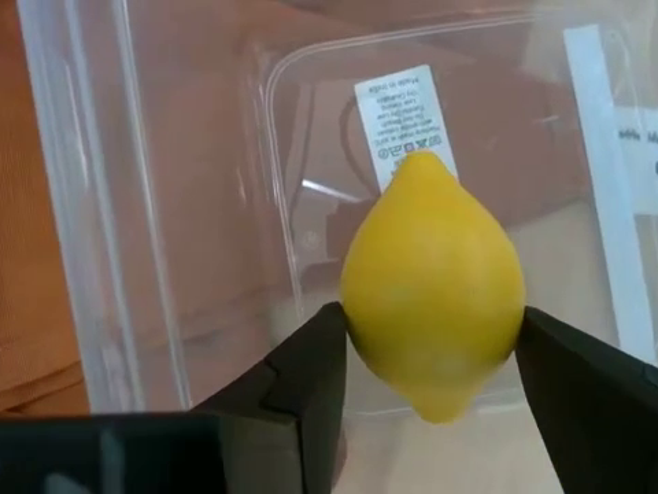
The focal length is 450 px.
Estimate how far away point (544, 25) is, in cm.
15.2
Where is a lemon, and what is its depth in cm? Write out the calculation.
Position in the image: (432, 286)
Edges: (362, 224), (506, 359)
Size in the image = √((506 − 362)² + (359 − 224)²) = 197 px
Actual size ≈ 4.4 cm
Distance = focal length × actual size ÷ size in the image = 450 × 4.4 ÷ 197 = 10.1 cm
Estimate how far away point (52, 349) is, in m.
0.13
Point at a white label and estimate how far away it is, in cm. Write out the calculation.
Position in the image: (398, 102)
Edges: (367, 139), (442, 120)
Size in the image = √((442 − 367)² + (139 − 120)²) = 77 px
Actual size ≈ 2.5 cm
Distance = focal length × actual size ÷ size in the image = 450 × 2.5 ÷ 77 = 14.6 cm
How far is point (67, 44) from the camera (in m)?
0.13
